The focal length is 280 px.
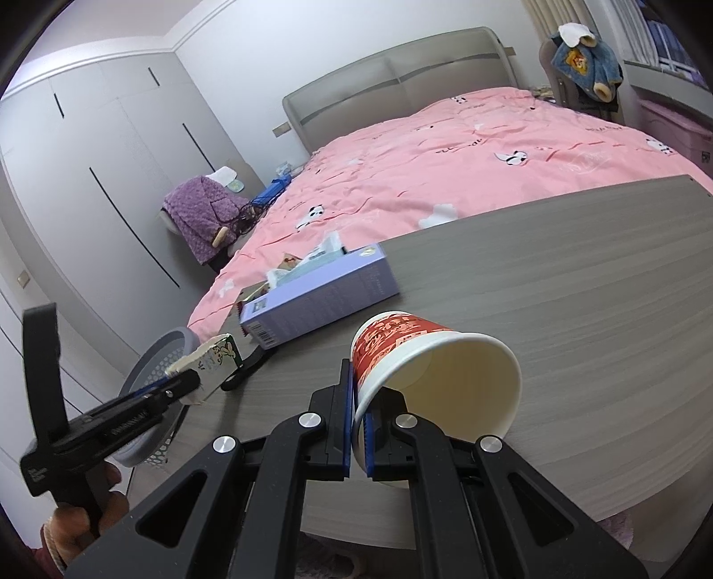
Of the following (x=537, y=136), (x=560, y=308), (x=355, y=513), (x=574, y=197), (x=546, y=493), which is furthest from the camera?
(x=537, y=136)

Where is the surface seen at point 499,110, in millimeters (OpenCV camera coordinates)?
(687, -905, 954)

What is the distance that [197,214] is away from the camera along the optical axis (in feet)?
3.93

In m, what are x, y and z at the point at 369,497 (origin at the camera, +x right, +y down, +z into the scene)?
(0.008, 0.124, 0.137)

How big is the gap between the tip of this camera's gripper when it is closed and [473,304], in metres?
0.12

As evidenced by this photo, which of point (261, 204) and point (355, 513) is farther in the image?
point (261, 204)

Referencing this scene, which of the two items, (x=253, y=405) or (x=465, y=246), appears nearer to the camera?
(x=253, y=405)

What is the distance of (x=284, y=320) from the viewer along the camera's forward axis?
25.4 centimetres

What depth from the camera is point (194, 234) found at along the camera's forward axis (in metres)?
1.23

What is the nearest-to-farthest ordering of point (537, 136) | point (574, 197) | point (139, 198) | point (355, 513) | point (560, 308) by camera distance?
point (355, 513)
point (560, 308)
point (574, 197)
point (537, 136)
point (139, 198)

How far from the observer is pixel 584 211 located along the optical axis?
0.678 ft

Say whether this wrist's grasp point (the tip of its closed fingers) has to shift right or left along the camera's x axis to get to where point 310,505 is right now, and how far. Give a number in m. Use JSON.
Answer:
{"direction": "left", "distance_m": 0.033}

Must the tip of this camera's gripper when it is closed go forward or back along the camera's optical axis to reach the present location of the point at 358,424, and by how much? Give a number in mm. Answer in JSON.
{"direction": "back", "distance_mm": 42}

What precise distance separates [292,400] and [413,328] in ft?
0.51

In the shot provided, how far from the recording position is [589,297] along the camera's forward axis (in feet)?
0.50

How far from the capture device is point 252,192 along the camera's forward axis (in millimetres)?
1841

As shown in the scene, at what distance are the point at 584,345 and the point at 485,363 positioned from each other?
95 millimetres

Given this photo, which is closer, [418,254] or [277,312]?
[277,312]

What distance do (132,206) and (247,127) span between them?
4.815 feet

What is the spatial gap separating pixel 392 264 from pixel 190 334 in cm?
31.6

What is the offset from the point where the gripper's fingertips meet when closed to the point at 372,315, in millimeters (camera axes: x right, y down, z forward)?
(13, -20, 123)

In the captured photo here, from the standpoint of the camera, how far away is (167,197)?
1.17m

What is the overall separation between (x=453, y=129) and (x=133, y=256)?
170.6 centimetres

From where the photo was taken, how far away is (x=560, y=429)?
111 mm

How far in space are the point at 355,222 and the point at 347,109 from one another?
1782 mm

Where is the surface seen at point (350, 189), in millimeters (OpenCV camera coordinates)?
(-20, -319, 765)

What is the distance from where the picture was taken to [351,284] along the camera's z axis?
24.4 cm
